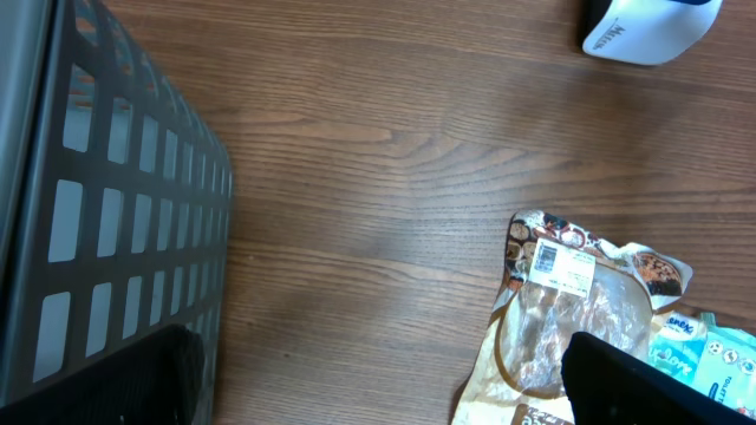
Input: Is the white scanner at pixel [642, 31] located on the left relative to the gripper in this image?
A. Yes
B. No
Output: B.
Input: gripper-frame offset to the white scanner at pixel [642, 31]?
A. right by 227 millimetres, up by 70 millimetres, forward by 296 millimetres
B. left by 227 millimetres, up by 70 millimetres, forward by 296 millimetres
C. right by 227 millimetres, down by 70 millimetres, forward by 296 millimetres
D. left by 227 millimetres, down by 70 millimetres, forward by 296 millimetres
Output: A.
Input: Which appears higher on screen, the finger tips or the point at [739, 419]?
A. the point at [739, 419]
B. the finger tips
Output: B.
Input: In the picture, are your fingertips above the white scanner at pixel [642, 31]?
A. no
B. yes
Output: A.
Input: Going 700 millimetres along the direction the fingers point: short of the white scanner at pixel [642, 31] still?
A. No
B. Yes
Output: A.
